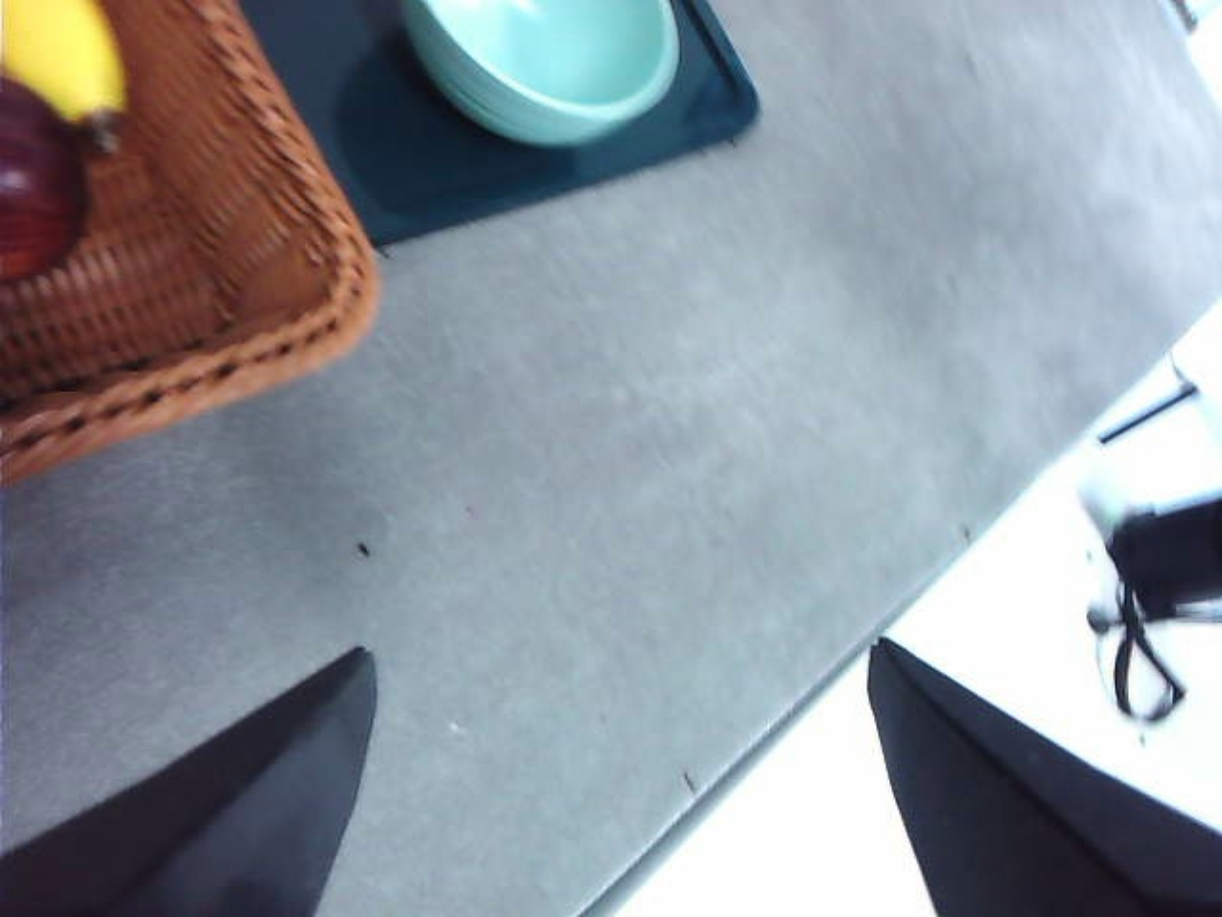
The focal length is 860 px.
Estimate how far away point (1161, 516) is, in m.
0.508
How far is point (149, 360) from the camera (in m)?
0.282
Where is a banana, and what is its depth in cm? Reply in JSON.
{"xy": [58, 46], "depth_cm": 26.4}
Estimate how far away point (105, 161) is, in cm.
29.8
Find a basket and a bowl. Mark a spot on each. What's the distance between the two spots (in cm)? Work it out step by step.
Basket: pixel (218, 277), depth ≈ 30.3 cm
Bowl: pixel (548, 71), depth ≈ 41.4 cm
Offset across the image ≈ 16.1 cm
Depth offset = 41.4 − 30.3 = 11.1 cm
Distance = √(offset across the image² + depth offset²) = √(16.1² + 11.1²) = 19.6 cm
